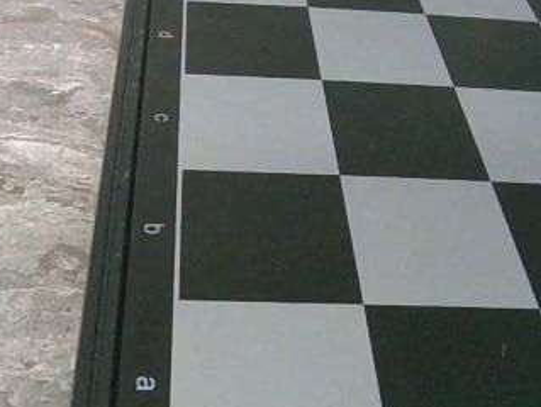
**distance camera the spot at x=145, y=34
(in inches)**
8.1 in.

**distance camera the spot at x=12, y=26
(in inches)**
10.6 in.

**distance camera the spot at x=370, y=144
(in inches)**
7.1 in.

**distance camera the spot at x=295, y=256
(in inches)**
5.9 in.

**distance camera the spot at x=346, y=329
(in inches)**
5.5 in.

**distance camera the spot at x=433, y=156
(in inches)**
7.1 in.

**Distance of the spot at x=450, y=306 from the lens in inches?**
5.8 in.

